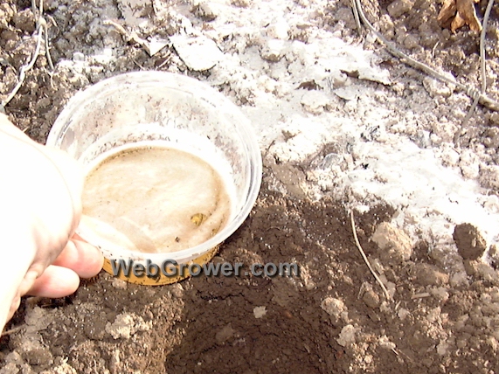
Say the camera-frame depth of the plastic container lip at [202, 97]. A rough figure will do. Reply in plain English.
The plastic container lip at [202, 97] has a depth from the camera of 48 centimetres.
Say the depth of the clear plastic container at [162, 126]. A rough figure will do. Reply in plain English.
The clear plastic container at [162, 126] has a depth from the camera of 50 centimetres.
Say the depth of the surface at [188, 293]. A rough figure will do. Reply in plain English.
The surface at [188, 293] has a depth from the camera of 47 centimetres.
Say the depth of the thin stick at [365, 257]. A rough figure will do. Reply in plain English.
The thin stick at [365, 257] has a depth from the camera of 47 centimetres.
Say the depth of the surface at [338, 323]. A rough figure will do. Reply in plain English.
The surface at [338, 323] has a depth from the camera of 46 centimetres.
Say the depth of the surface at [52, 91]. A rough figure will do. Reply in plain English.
The surface at [52, 91] has a depth from the camera of 50 centimetres.
